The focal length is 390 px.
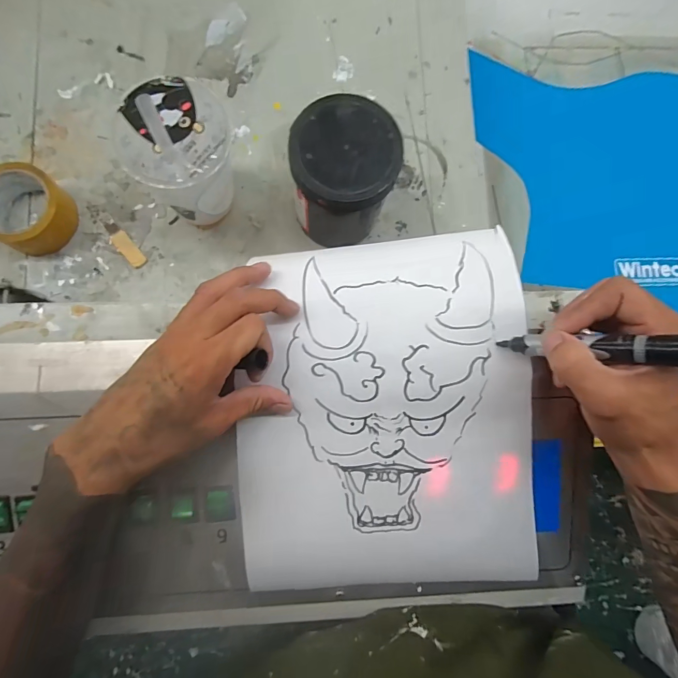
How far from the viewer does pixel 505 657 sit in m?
0.290

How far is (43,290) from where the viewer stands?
19.10 inches

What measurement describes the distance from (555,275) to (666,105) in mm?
357

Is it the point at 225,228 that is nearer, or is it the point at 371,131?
the point at 371,131

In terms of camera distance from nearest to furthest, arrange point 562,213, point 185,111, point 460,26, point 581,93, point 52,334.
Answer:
point 52,334, point 185,111, point 460,26, point 581,93, point 562,213

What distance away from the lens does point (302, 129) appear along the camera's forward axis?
0.402m

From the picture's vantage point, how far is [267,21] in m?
0.571

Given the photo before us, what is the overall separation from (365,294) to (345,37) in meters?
0.471

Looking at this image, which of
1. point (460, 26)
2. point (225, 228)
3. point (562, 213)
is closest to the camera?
point (225, 228)

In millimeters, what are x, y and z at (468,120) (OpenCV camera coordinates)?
(182, -311, 574)

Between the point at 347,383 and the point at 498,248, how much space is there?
18.7cm

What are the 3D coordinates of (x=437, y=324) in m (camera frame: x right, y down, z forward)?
(0.083, -0.012, 0.338)

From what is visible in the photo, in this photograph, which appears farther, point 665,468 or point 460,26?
point 460,26

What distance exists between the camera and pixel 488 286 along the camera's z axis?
34.9 centimetres

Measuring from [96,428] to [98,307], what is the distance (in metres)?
0.121

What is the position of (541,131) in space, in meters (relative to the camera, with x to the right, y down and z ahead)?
(0.405, -0.416, 0.816)

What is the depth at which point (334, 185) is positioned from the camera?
0.394 m

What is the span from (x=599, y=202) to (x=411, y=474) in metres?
0.832

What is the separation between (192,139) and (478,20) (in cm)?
74.9

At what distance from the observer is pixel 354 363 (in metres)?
0.327

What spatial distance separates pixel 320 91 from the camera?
56.5 centimetres

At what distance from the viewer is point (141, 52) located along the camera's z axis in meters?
0.553

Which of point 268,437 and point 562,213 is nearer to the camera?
point 268,437
